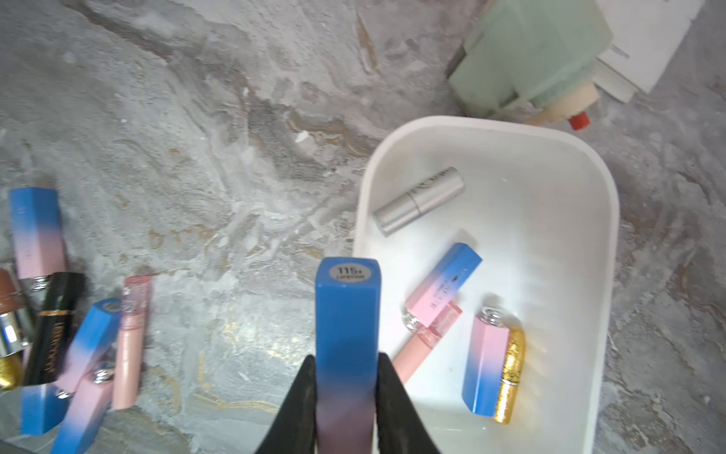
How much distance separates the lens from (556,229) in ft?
0.67

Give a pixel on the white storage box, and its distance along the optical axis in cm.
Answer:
(605, 243), 16.7 cm

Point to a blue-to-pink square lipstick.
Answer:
(347, 314)

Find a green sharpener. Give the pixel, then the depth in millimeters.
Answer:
(530, 59), 155 millimeters

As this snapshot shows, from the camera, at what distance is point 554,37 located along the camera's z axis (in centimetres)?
14.6

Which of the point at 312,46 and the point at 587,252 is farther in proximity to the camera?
the point at 312,46

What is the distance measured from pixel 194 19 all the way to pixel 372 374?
11.73 inches

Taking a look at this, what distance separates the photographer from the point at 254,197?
228 mm

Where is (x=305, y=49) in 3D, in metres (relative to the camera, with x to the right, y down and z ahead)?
(-0.039, -0.146, 0.228)

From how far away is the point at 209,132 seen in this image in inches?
8.94

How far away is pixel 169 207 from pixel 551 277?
1.084ft

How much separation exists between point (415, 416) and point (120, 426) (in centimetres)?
30.1

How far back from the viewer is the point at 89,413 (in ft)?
0.67

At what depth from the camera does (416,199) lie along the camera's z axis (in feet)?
0.67

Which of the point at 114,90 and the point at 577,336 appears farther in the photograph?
the point at 114,90

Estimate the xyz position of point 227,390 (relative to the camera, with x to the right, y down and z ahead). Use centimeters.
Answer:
(-11.0, 13.9, 22.8)

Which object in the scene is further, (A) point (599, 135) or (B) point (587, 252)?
(A) point (599, 135)

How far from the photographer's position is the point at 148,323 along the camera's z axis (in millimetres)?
227

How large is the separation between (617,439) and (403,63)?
375 mm

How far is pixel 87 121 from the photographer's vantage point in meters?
0.23
